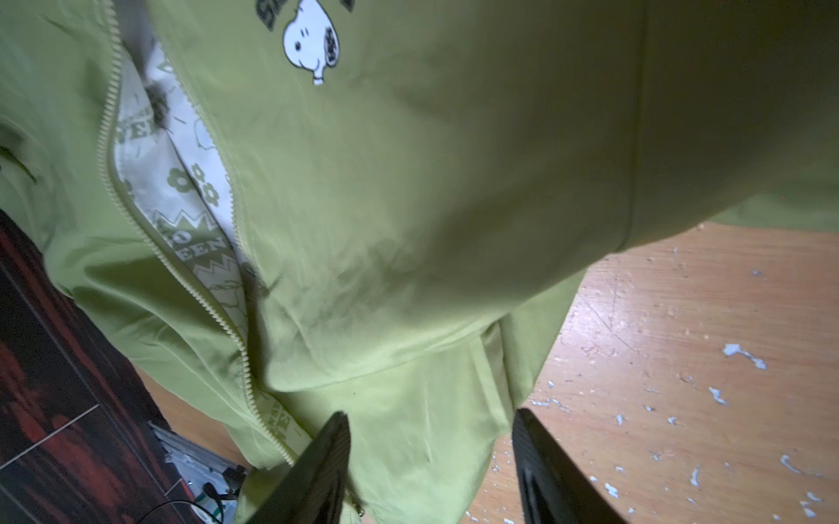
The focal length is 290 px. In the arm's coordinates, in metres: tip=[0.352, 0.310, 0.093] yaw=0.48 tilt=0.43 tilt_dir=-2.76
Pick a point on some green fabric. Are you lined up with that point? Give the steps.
Green fabric: at (505, 140)
Where the gripper would land: (467, 334)
Error right in the picture: about 0.007 m
Error up in the picture: about 0.076 m
Picture right, in the arm's axes = (cos(yaw), sin(yaw)) = (cos(0.48), sin(0.48)) = (0.887, 0.462)
Picture up, in the arm's axes = (-sin(yaw), cos(yaw)) = (-0.462, 0.887)
Move = error right * picture right + error up * picture up = 0.007 * (0.887, 0.462) + 0.076 * (-0.462, 0.887) = (-0.029, 0.071) m
New position = tip + move = (0.352, 0.310) + (-0.029, 0.071) = (0.323, 0.381) m
Distance to move = sqrt((-0.029)^2 + 0.071^2) = 0.077 m
Lined up (within 0.02 m)? 0.077 >= 0.02, so no
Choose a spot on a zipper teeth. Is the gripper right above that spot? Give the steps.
Zipper teeth: at (112, 97)
Where the gripper would land: (467, 334)
Error right in the picture: about -0.195 m
Error up in the picture: about 0.094 m
Picture right, in the arm's axes = (cos(yaw), sin(yaw)) = (cos(0.48), sin(0.48)) = (0.887, 0.462)
Picture up, in the arm's axes = (-sin(yaw), cos(yaw)) = (-0.462, 0.887)
Move = error right * picture right + error up * picture up = -0.195 * (0.887, 0.462) + 0.094 * (-0.462, 0.887) = (-0.216, -0.007) m
New position = tip + move = (0.352, 0.310) + (-0.216, -0.007) = (0.136, 0.303) m
Distance to move = sqrt((-0.216)^2 + (-0.007)^2) = 0.216 m
Lined up (within 0.02 m)? 0.216 >= 0.02, so no
